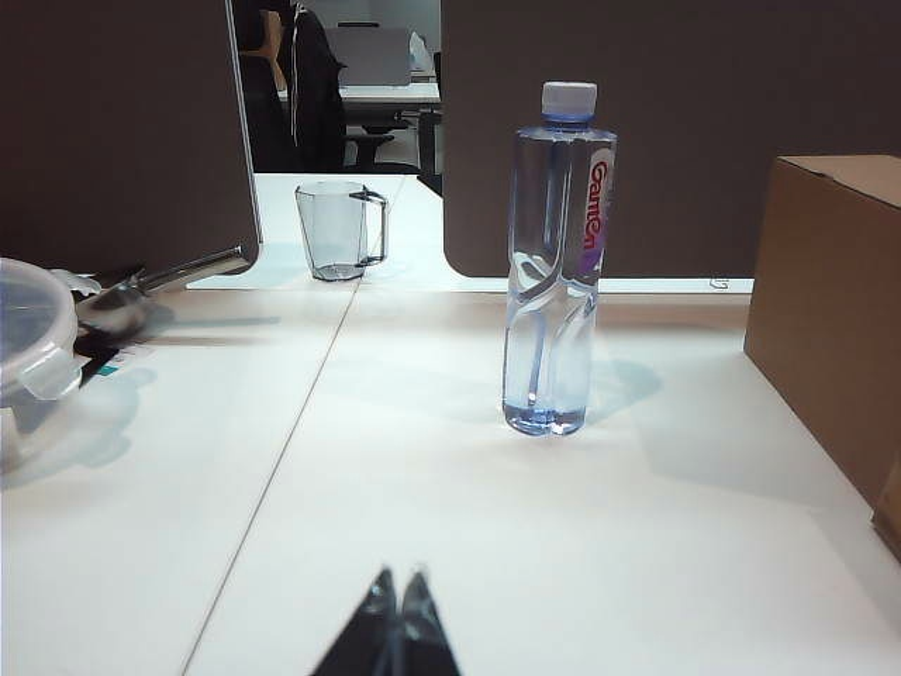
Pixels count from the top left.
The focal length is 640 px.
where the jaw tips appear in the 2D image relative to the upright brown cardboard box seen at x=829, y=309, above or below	below
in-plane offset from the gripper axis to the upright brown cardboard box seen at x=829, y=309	0.253 meters to the right, 0.112 meters down
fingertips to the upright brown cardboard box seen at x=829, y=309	0.428 meters
